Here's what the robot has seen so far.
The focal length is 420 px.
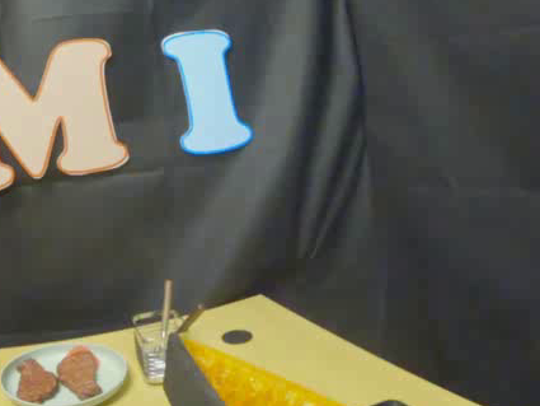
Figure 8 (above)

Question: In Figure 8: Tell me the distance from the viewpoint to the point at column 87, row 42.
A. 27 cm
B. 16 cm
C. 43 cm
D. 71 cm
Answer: D

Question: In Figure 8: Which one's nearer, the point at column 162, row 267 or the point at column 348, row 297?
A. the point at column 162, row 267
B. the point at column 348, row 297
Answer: A

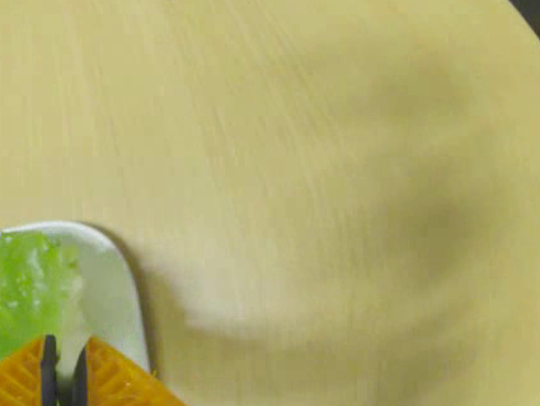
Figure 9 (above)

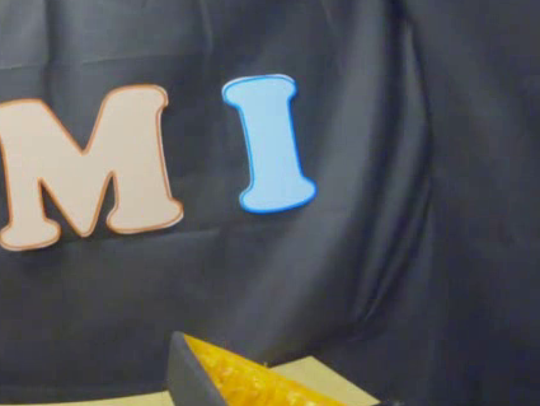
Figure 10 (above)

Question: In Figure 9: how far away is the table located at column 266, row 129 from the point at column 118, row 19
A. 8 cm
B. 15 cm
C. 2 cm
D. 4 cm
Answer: B

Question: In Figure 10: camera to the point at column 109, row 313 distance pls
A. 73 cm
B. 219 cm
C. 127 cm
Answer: A

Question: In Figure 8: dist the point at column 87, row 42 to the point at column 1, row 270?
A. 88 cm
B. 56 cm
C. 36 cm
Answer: B

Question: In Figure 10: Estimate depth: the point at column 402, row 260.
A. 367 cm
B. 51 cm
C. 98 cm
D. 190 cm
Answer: C

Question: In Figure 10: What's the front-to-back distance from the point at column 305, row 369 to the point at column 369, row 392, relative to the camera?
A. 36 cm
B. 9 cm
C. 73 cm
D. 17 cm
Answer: D

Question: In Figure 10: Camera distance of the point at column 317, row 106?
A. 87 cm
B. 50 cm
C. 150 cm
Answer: A

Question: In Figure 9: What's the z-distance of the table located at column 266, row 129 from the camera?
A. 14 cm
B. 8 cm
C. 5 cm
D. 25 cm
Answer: D

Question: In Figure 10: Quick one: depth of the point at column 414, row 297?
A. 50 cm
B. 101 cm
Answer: B

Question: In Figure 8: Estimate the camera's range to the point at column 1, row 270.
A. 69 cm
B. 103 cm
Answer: A

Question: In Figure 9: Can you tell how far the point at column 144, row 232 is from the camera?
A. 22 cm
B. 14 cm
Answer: A

